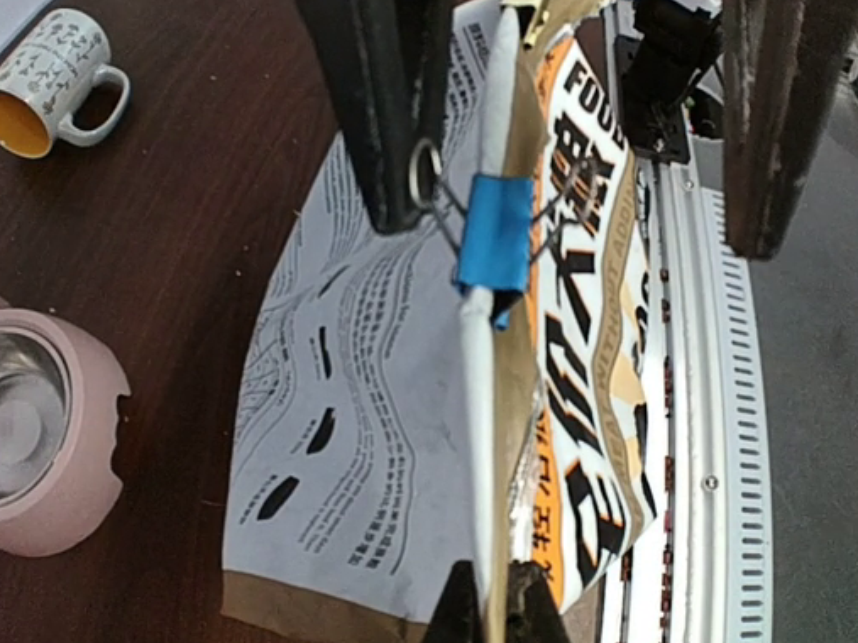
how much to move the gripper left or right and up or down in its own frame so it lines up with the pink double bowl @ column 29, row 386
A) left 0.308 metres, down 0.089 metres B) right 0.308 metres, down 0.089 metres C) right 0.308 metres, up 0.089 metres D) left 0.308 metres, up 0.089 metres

A

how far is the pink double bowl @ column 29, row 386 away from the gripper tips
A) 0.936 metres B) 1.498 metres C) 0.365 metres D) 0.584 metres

C

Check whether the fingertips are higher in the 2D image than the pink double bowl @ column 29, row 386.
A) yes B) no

B

